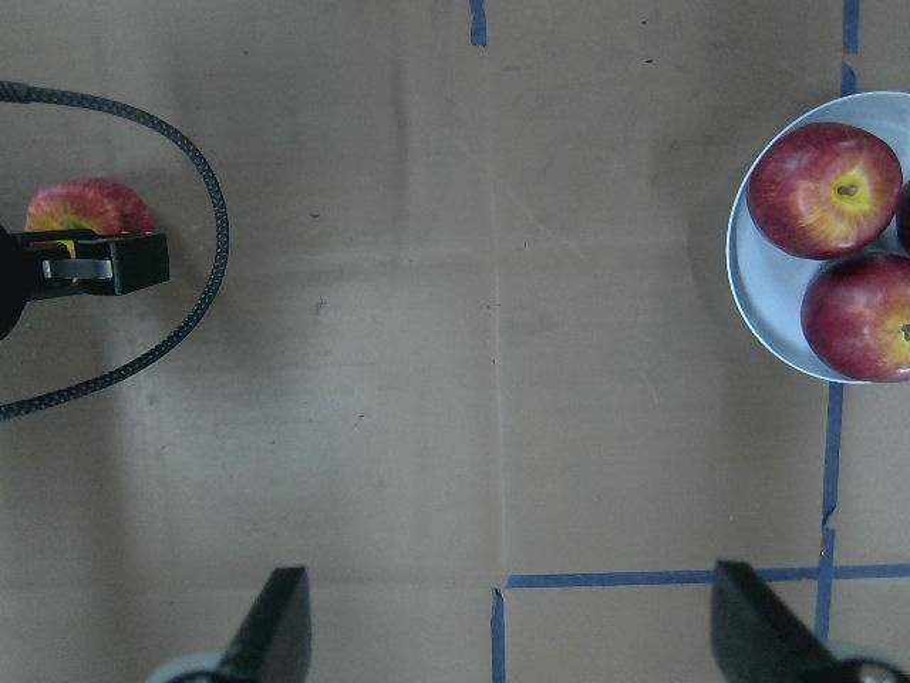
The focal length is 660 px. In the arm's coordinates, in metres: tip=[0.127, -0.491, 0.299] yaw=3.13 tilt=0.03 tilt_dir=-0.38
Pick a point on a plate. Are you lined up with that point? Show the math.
Plate: pixel (769, 281)
Spot straight below the gripper: (490, 385)
Offset right in the image ~ 0.183 m
Offset up in the image ~ 0.069 m
Image right, in the arm's axes = (cos(yaw), sin(yaw)) = (cos(3.13), sin(3.13)) = (-1.000, 0.012)
Image up, in the arm's axes = (-sin(yaw), cos(yaw)) = (-0.012, -1.000)
Move = offset right * image right + offset up * image up = 0.183 * (-1.000, 0.012) + 0.069 * (-0.012, -1.000) = (-0.184, -0.067) m
Target = tip + move = (0.127, -0.491) + (-0.184, -0.067) = (-0.057, -0.558) m
Length of the move = sqrt((-0.184)**2 + (-0.067)**2) = 0.196 m
Lined up (within 0.02 m)? 0.196 >= 0.02, so no
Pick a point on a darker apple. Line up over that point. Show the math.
Darker apple: pixel (822, 192)
Spot straight below the gripper: (490, 385)
Offset right in the image ~ 0.184 m
Offset up in the image ~ 0.117 m
Image right, in the arm's axes = (cos(yaw), sin(yaw)) = (cos(3.13), sin(3.13)) = (-1.000, 0.012)
Image up, in the arm's axes = (-sin(yaw), cos(yaw)) = (-0.012, -1.000)
Move = offset right * image right + offset up * image up = 0.184 * (-1.000, 0.012) + 0.117 * (-0.012, -1.000) = (-0.185, -0.115) m
Target = tip + move = (0.127, -0.491) + (-0.185, -0.115) = (-0.058, -0.606) m
Length of the move = sqrt((-0.185)**2 + (-0.115)**2) = 0.218 m
Lined up to begin with (within 0.02 m)? 0.218 >= 0.02, so no
